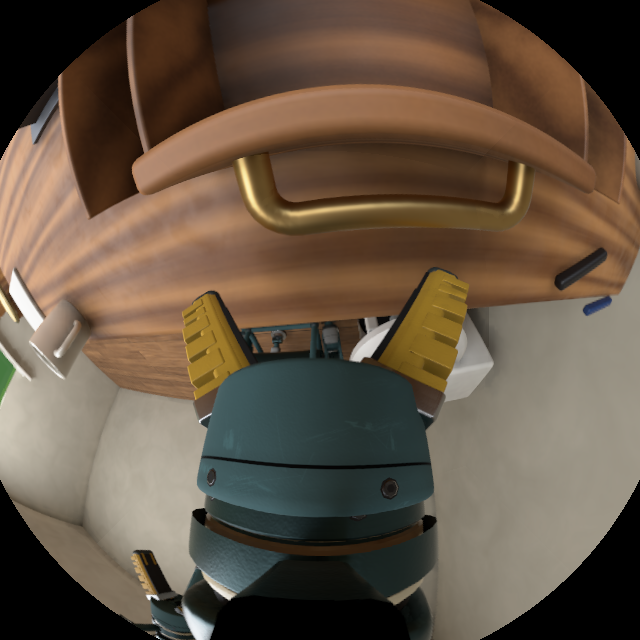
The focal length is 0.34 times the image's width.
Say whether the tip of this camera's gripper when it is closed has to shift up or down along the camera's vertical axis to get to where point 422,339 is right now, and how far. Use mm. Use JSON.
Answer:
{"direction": "down", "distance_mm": 18}

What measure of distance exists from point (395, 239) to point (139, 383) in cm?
334.7

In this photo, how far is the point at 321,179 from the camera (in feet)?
0.346

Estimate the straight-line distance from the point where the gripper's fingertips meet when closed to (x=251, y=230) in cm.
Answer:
6.6

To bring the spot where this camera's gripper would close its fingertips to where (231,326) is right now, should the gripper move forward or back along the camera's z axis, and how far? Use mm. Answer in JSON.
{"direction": "back", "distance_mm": 28}

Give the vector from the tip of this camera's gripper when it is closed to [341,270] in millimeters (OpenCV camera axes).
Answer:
(15, -23, 31)

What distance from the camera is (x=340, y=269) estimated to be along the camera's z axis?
0.149 m

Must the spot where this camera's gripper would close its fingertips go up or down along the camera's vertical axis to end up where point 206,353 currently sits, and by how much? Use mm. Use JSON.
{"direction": "down", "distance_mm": 25}

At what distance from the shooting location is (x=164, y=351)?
1.520 metres

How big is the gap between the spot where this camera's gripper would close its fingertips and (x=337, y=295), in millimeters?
49

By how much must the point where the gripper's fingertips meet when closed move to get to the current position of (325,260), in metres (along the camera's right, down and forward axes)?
(0.003, -0.029, 0.026)

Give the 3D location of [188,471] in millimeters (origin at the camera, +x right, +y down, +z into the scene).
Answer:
(-1389, 1600, 1578)

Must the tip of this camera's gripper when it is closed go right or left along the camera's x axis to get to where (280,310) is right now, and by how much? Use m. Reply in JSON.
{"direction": "left", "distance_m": 0.033}

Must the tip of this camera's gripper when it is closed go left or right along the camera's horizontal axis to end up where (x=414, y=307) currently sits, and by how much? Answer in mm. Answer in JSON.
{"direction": "right", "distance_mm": 37}

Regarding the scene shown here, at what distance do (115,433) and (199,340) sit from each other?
3.835 metres

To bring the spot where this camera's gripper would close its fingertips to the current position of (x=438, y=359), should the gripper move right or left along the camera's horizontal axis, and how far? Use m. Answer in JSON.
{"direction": "right", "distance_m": 0.037}

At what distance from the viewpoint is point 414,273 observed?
0.485 ft

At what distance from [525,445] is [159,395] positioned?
3616 mm

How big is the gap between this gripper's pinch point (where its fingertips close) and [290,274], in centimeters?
4.6

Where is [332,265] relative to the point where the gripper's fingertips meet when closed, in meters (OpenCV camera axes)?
(0.008, -0.026, 0.029)
